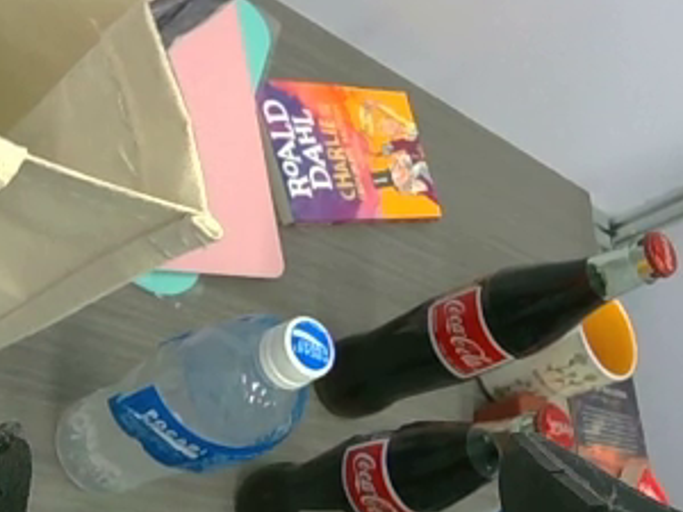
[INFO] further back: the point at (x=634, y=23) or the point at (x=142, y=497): The point at (x=634, y=23).
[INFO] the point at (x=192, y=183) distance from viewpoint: 28cm.
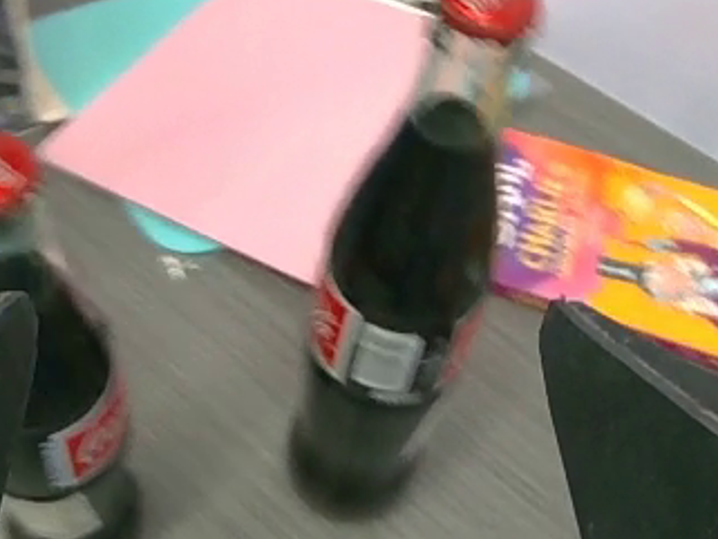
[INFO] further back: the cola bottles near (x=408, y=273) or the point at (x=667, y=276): The point at (x=667, y=276).
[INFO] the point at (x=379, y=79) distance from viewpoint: 62cm.
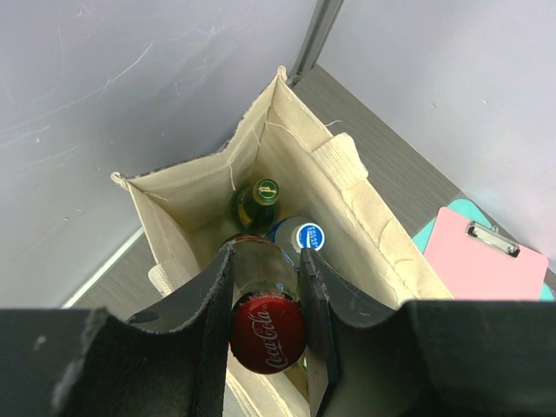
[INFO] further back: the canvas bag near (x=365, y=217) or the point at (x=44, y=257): The point at (x=44, y=257).
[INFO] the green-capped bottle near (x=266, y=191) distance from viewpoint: 36cm.
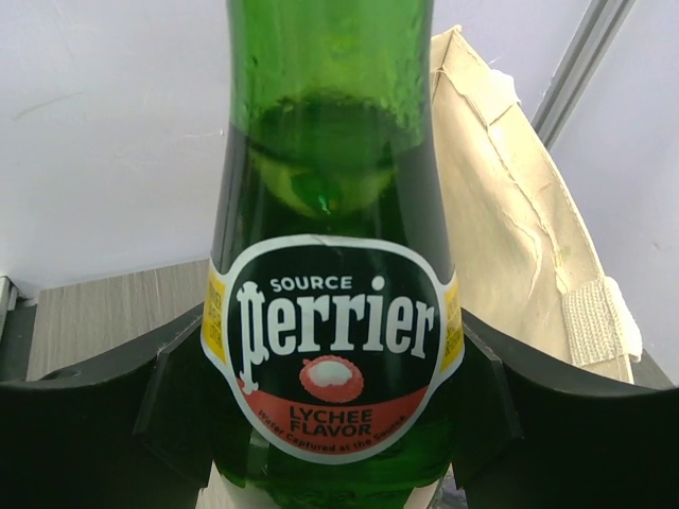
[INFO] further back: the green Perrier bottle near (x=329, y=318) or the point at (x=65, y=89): The point at (x=65, y=89).
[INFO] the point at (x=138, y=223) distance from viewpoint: 50cm.
